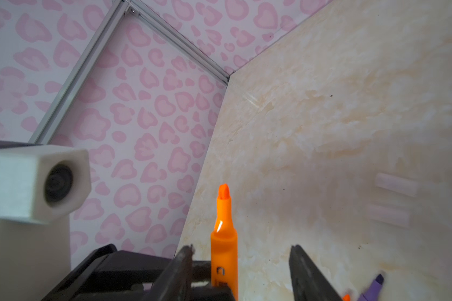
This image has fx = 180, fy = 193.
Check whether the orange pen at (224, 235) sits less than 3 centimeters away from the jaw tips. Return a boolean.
True
